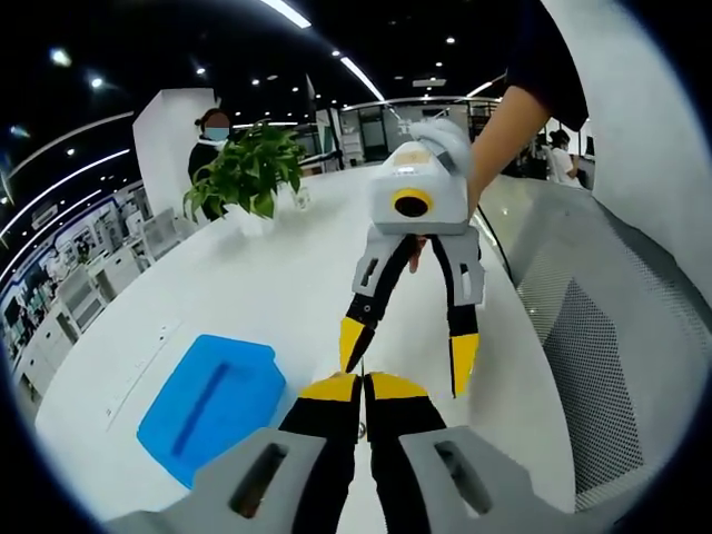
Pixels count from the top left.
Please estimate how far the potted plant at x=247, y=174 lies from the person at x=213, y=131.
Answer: 109.9 cm
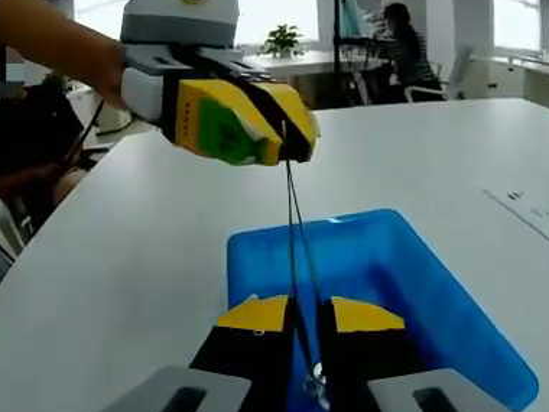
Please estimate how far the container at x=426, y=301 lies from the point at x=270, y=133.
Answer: 14.4 cm
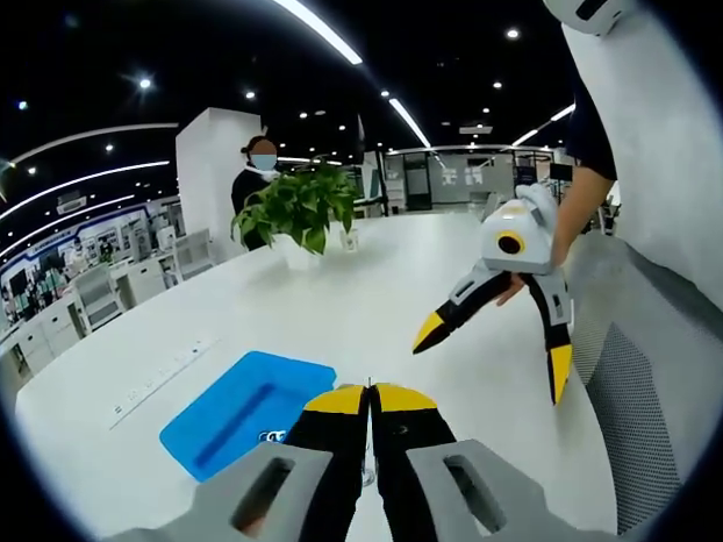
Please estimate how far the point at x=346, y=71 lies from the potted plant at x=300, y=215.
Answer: 338.0 cm
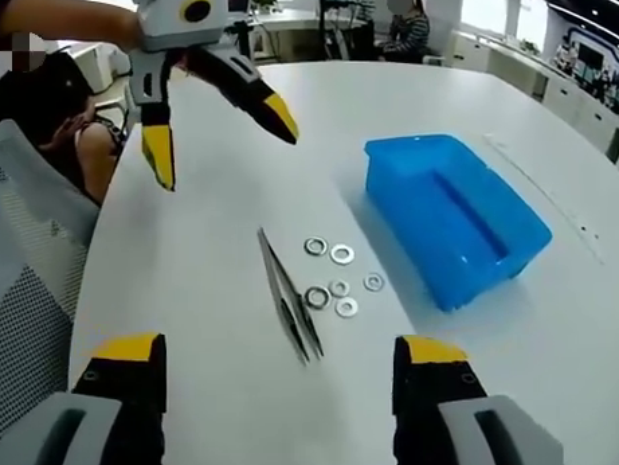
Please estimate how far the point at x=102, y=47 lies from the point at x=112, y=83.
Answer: 63.2 cm
